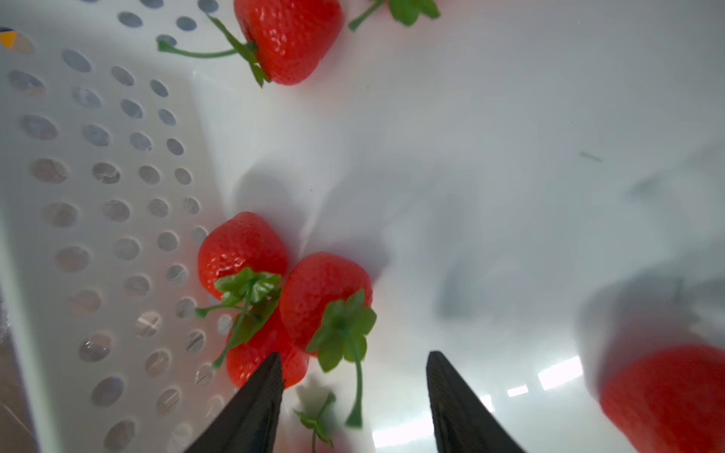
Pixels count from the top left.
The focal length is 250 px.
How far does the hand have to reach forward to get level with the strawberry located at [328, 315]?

Still 5 mm.

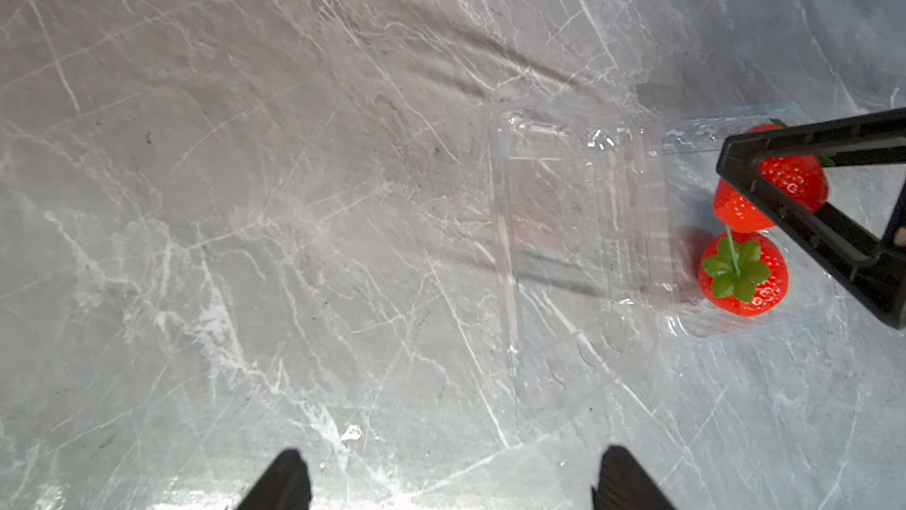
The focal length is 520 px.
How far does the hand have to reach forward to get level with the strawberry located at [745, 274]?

Still 140 mm.

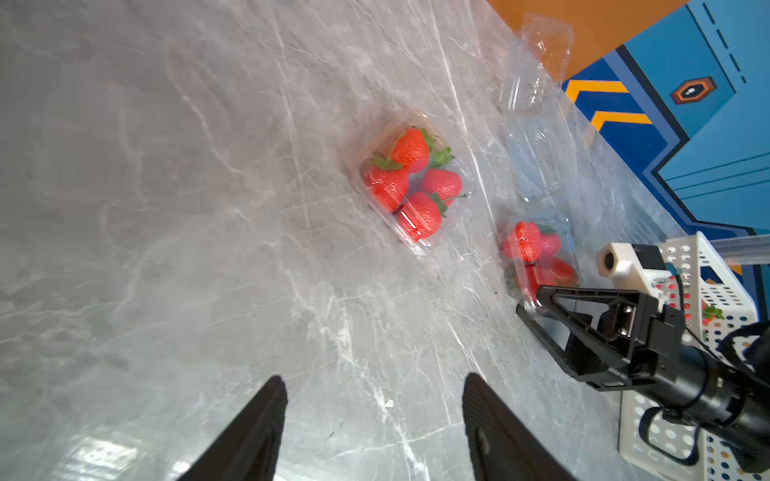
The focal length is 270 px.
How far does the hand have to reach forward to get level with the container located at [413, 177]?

Still 168 mm.

